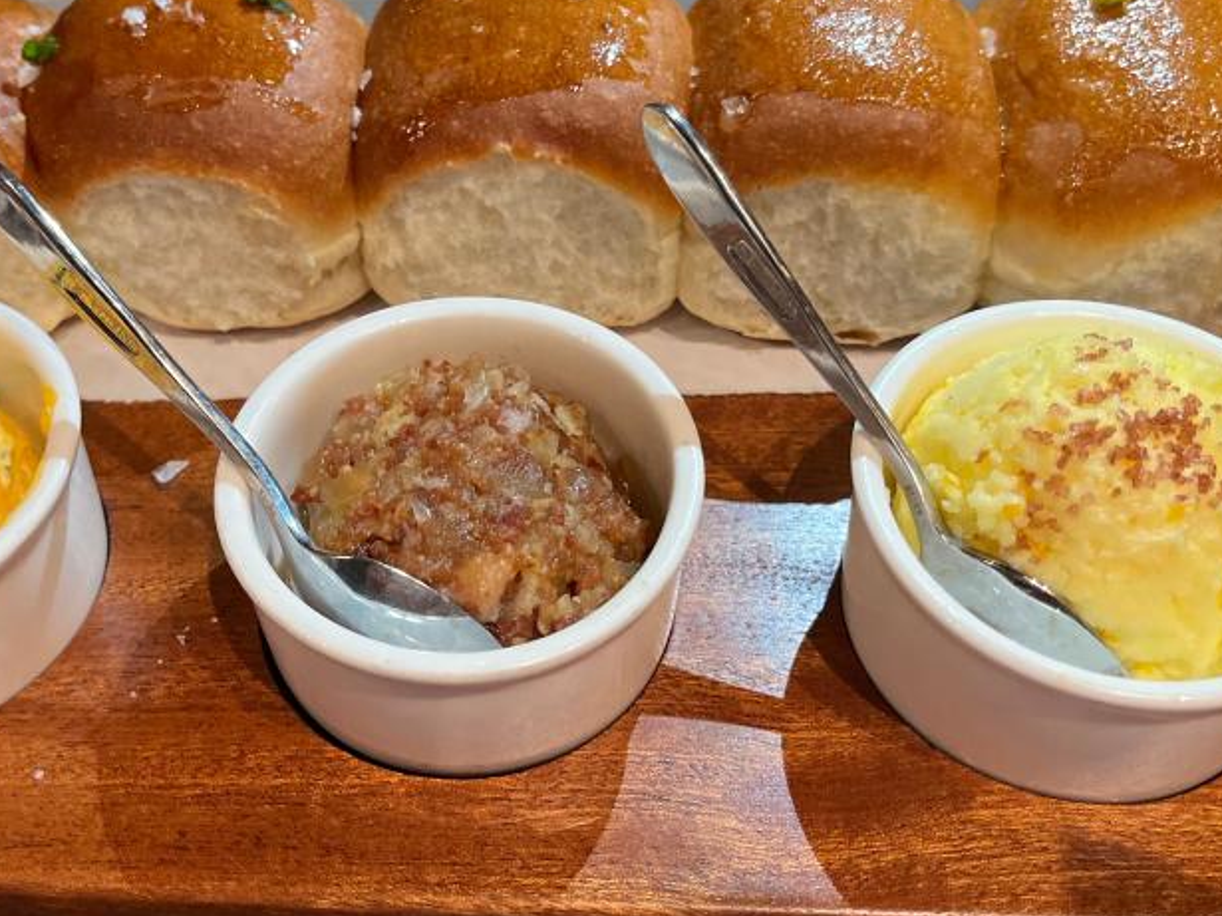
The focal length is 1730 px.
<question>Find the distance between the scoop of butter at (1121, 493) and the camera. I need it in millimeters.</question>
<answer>248mm</answer>
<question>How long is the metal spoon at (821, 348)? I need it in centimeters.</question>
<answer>10.6cm</answer>
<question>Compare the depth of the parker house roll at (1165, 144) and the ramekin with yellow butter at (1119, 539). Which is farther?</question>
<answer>the parker house roll</answer>
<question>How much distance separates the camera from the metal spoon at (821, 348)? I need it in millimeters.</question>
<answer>253mm</answer>
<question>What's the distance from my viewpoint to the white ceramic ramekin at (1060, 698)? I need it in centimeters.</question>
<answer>23.9cm</answer>
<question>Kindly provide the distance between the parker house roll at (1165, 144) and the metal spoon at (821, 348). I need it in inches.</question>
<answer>3.7in</answer>
